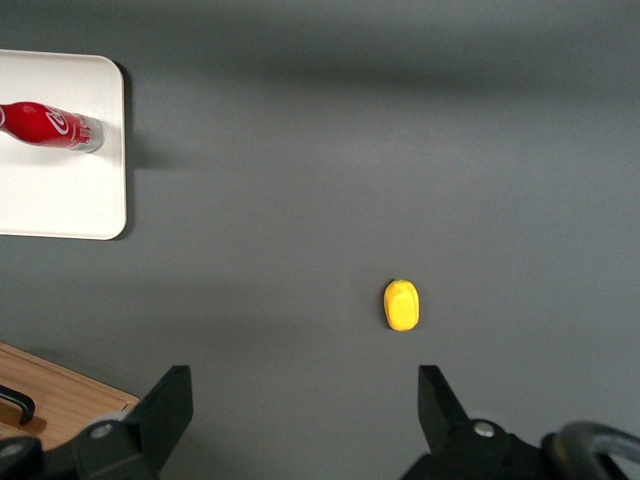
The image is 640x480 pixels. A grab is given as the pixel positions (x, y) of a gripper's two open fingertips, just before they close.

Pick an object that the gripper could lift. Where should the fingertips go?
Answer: [[376, 303], [422, 301]]

